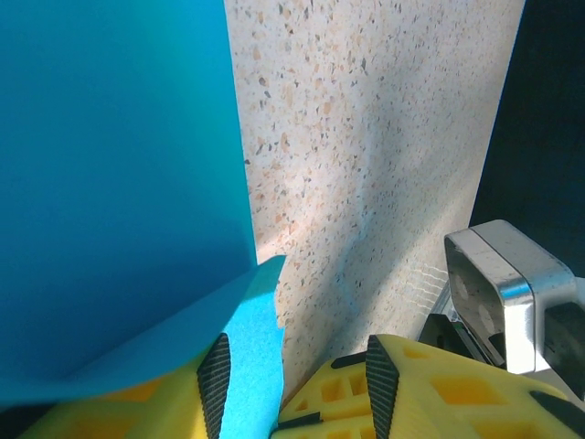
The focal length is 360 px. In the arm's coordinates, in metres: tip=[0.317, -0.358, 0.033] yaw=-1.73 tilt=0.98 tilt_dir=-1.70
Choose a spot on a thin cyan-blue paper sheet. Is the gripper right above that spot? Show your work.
Thin cyan-blue paper sheet: at (129, 267)
Going straight down, the gripper lands at: (241, 320)
Error right in the picture ≈ -0.027 m
Error up in the picture ≈ 0.032 m
Picture right, in the arm's axes = (cos(yaw), sin(yaw)) = (cos(-1.73), sin(-1.73)) = (-0.159, -0.987)
Picture up, in the arm's axes = (-sin(yaw), cos(yaw)) = (0.987, -0.159)
Move = error right × picture right + error up × picture up = -0.027 × (-0.159, -0.987) + 0.032 × (0.987, -0.159) = (0.036, 0.022) m
Goal = tip + move = (0.317, -0.358) + (0.036, 0.022) = (0.353, -0.336) m
Distance to move = √(0.036² + 0.022²) = 0.042 m
Lined up (within 0.02 m)? 0.042 ≥ 0.02, so no
